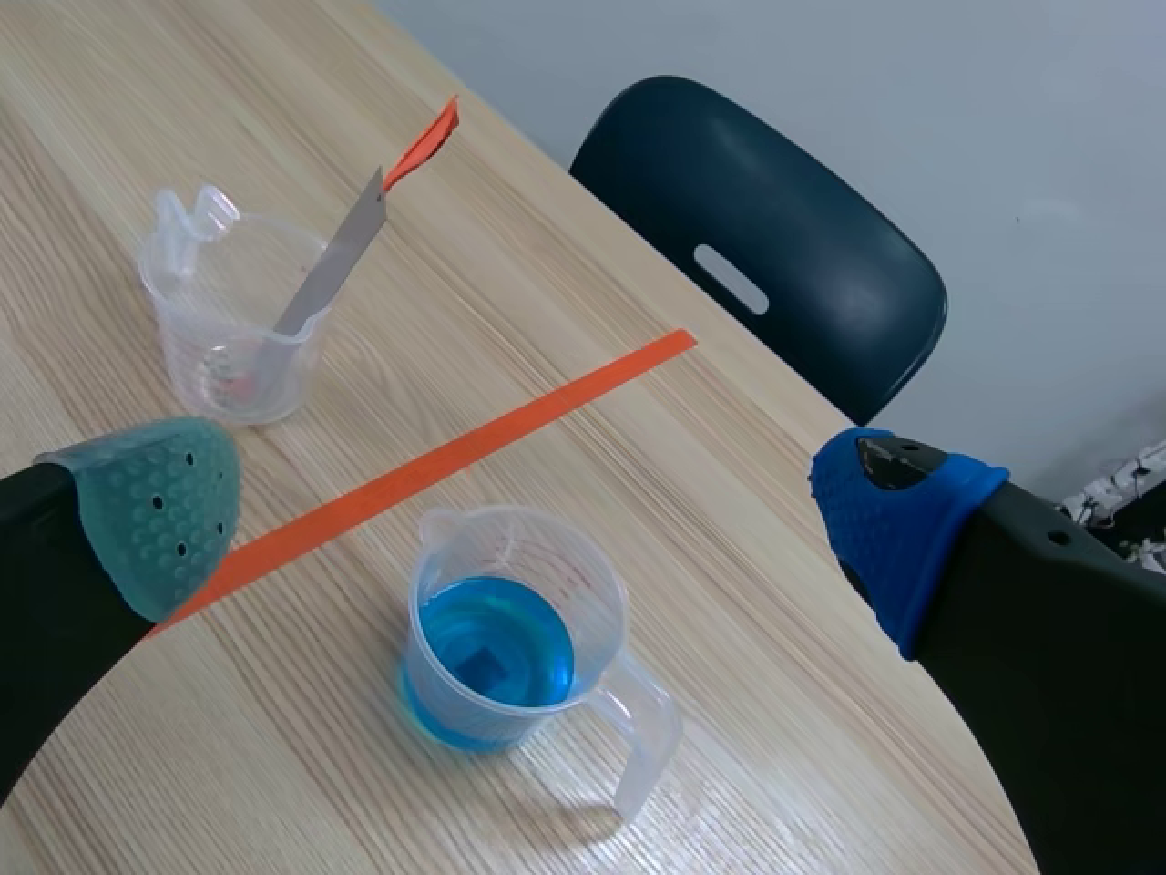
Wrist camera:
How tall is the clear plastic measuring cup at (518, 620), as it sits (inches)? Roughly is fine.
3

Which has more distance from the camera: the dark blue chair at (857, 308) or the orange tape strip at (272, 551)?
dark blue chair

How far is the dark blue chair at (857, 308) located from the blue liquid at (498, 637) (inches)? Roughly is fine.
20

